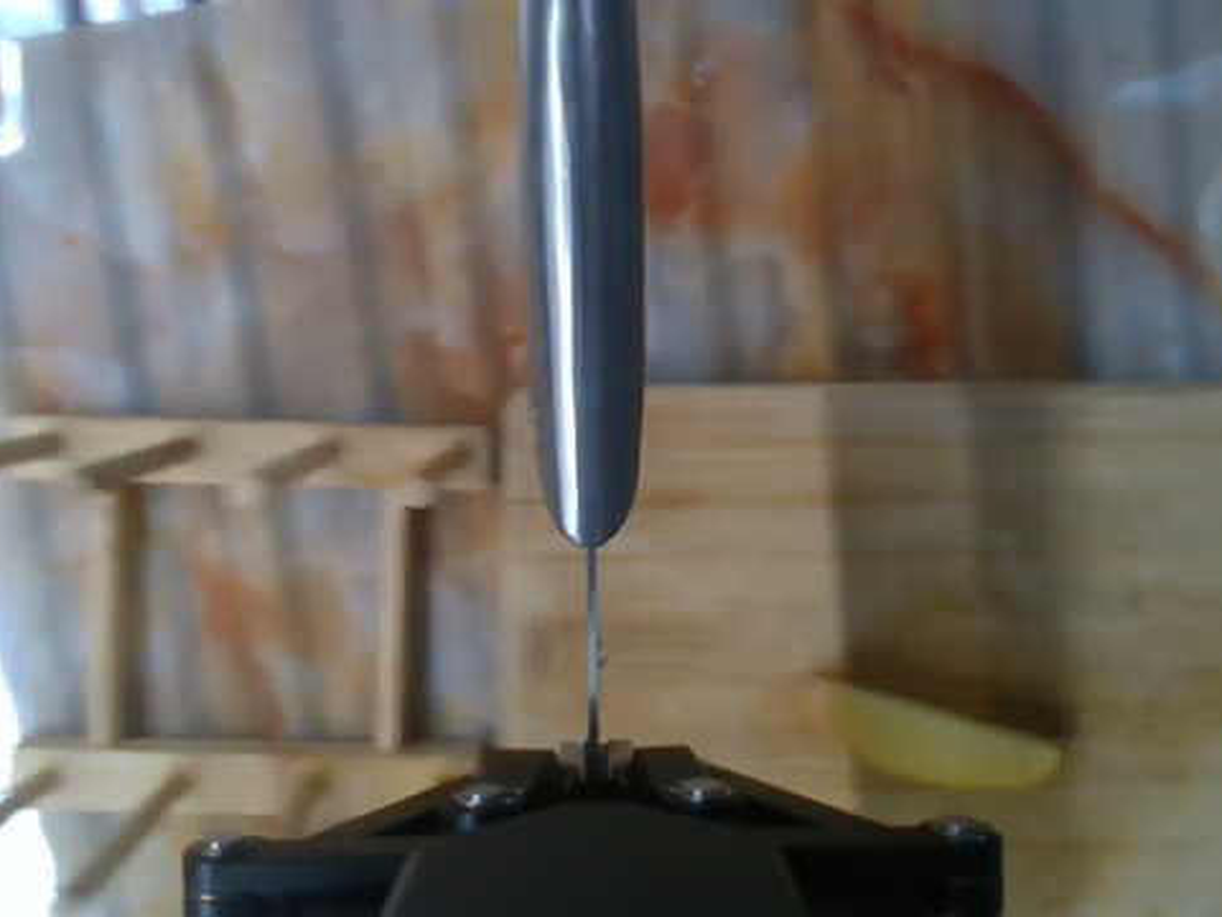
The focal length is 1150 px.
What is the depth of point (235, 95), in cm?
36.0
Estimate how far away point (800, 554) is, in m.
0.36
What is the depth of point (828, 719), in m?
0.37
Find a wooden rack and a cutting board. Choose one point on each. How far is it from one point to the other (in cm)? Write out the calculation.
Wooden rack: at (113, 773), depth ≈ 37.3 cm
Cutting board: at (1103, 564), depth ≈ 36.5 cm
Difference across the image ≈ 32.4 cm
Depth difference = 37.3 − 36.5 = 0.8 cm
Total distance = √(difference across the image² + depth difference²) = √(32.4² + 0.8²) = 32.4 cm
